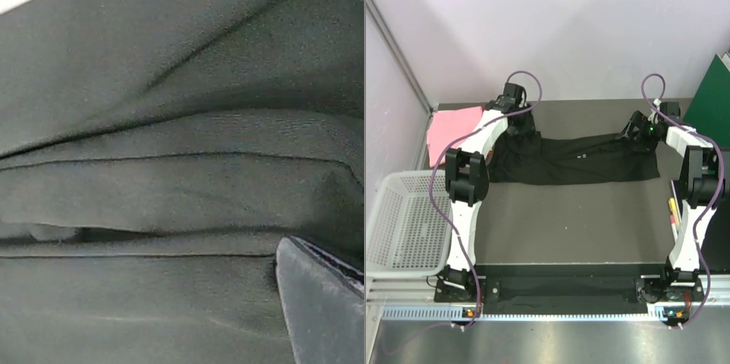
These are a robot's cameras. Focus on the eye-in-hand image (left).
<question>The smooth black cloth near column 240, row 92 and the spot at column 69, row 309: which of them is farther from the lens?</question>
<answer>The spot at column 69, row 309.</answer>
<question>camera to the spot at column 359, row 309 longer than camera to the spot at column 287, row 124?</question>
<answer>Nope.</answer>
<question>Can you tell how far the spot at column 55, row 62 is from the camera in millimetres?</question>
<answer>191 millimetres.</answer>
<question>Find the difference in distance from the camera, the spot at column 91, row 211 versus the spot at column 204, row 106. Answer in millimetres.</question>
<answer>36 millimetres.</answer>
